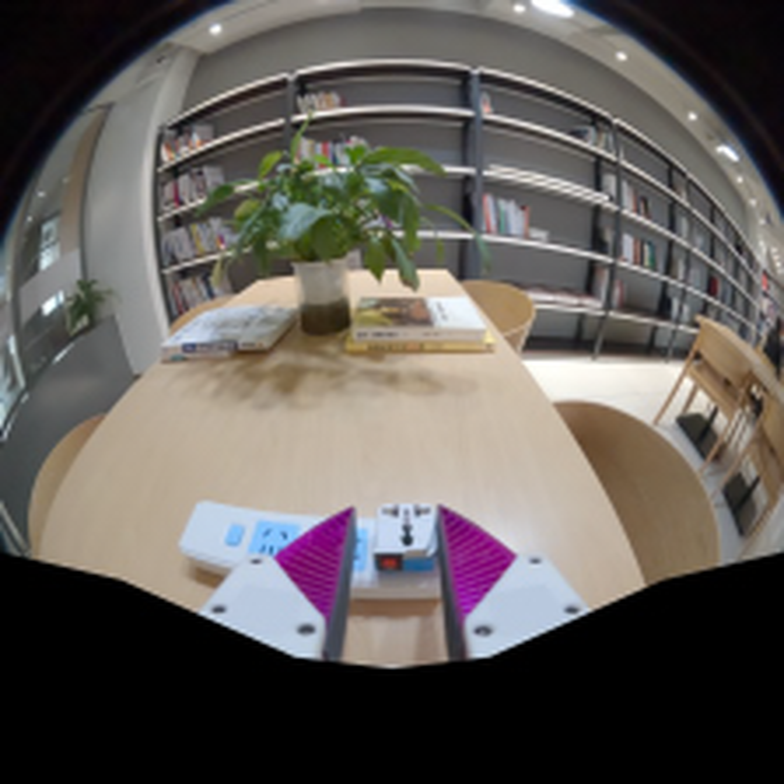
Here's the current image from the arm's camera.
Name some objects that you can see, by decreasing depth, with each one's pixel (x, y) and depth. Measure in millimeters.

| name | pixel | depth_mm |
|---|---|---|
| book | [211, 176] | 1357 |
| wooden chair | [509, 309] | 861 |
| book | [229, 330] | 500 |
| book | [372, 316] | 487 |
| green potted plant | [309, 215] | 320 |
| white power strip | [218, 537] | 173 |

